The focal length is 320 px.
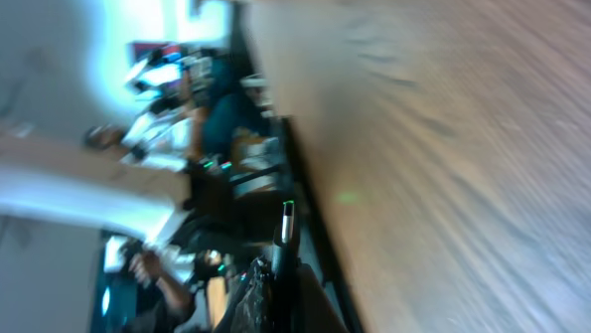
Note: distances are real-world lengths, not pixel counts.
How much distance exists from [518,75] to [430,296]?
146mm

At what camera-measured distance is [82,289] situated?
289.5 cm

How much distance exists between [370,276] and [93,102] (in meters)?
3.245

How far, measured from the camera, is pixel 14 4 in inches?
99.36

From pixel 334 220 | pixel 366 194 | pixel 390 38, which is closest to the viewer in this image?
pixel 390 38

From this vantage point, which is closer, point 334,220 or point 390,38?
point 390,38

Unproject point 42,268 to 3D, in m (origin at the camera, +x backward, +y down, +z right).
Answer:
(-2.804, 0.903, -2.237)

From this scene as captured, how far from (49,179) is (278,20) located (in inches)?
15.62

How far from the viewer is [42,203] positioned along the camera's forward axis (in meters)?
0.262

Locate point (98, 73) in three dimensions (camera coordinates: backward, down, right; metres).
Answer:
(-2.803, -0.831, -1.748)

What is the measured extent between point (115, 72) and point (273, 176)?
2.964 m

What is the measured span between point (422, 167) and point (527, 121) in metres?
0.075

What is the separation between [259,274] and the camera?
0.262 feet

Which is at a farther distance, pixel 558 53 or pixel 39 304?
pixel 39 304

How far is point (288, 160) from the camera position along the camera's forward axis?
0.425 metres

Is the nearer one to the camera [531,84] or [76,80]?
[531,84]

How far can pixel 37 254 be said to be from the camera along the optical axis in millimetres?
2829

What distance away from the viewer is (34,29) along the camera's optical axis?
8.555 feet

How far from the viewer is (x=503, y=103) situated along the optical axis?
16.2 centimetres

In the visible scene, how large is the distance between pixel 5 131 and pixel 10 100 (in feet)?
10.840

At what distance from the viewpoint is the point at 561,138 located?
138 mm

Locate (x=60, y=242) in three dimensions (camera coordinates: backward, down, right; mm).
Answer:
(-2966, 705, -2200)

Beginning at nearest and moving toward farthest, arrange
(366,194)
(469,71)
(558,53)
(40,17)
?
(558,53), (469,71), (366,194), (40,17)
